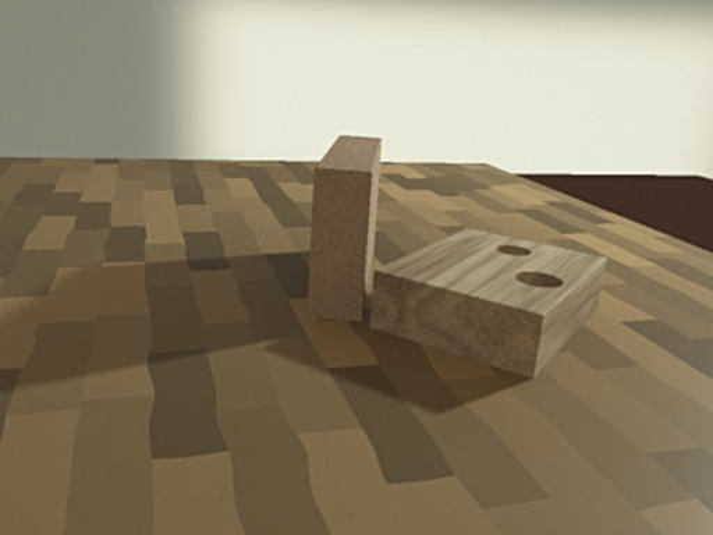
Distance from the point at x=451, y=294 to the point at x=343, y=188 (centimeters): 7.0 cm
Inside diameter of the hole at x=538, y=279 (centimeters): 2.3 cm
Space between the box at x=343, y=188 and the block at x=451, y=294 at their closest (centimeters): 0.5 cm
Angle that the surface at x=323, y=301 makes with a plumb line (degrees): 0 deg
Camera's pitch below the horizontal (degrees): 19 deg
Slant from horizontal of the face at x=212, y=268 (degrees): 0 deg
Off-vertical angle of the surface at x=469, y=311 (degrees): 0 deg
